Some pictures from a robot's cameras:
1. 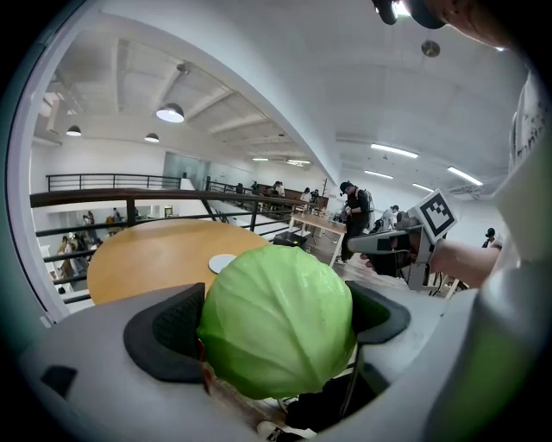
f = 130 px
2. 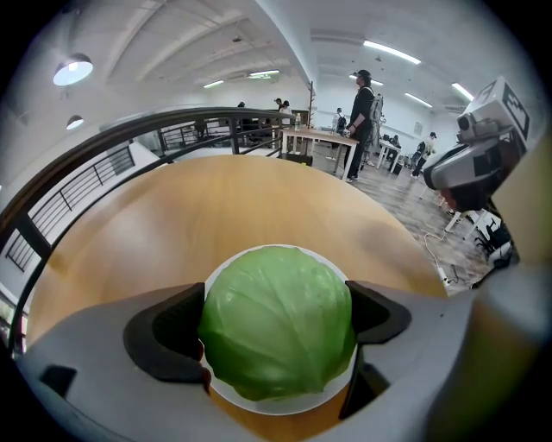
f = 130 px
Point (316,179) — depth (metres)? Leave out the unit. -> 0.31
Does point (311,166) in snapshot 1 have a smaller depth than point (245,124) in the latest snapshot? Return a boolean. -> false
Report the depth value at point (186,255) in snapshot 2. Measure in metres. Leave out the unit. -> 0.14
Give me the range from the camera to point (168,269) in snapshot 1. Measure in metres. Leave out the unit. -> 0.40
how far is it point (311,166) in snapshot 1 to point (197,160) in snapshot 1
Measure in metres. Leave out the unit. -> 6.45
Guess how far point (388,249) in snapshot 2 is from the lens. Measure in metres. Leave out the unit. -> 0.15
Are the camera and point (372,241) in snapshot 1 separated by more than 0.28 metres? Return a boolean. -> false
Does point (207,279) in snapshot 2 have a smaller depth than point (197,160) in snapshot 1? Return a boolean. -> true
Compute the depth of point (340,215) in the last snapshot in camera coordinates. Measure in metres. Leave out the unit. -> 0.21
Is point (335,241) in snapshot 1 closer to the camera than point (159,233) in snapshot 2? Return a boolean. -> false
